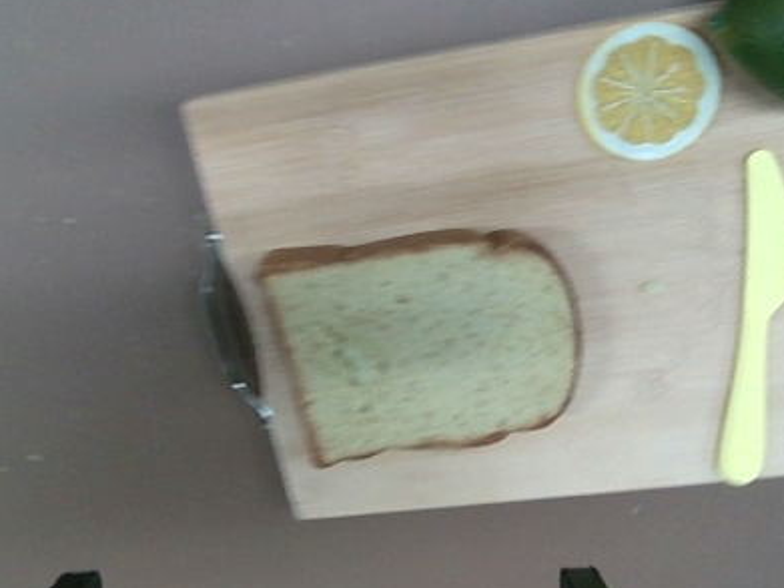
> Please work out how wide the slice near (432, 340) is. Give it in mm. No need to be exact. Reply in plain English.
The width across the slice near (432, 340) works out to 141 mm.
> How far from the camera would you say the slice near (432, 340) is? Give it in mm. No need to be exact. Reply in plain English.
The z-distance from the camera to the slice near (432, 340) is 375 mm.
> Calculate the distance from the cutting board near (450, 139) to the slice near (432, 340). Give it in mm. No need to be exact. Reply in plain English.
Between the cutting board near (450, 139) and the slice near (432, 340), the distance is 95 mm.
